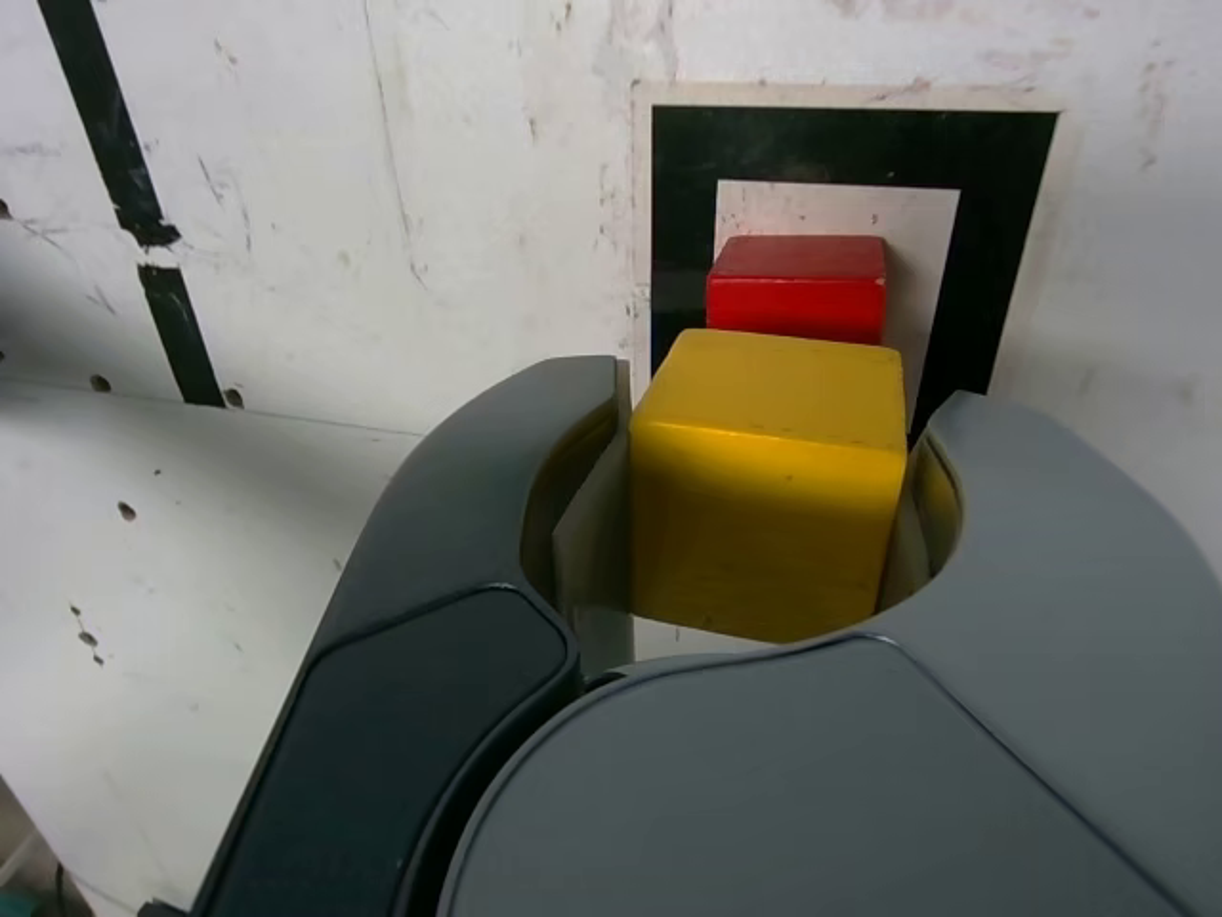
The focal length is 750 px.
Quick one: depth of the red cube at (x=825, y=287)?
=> ~16.3 centimetres
